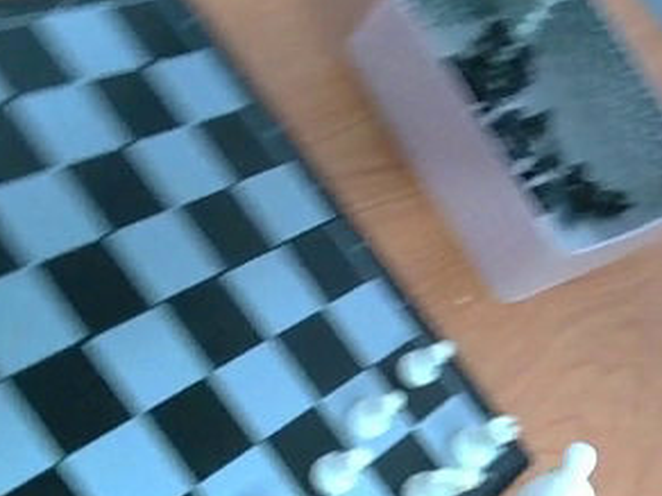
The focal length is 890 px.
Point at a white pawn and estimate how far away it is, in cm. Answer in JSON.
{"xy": [420, 368], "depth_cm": 38.0}
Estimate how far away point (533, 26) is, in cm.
57.3
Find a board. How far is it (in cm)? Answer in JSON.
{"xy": [66, 318], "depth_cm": 30.8}
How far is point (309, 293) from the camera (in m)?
0.373
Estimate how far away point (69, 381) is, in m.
0.299
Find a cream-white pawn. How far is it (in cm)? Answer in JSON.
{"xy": [338, 469], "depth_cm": 33.4}
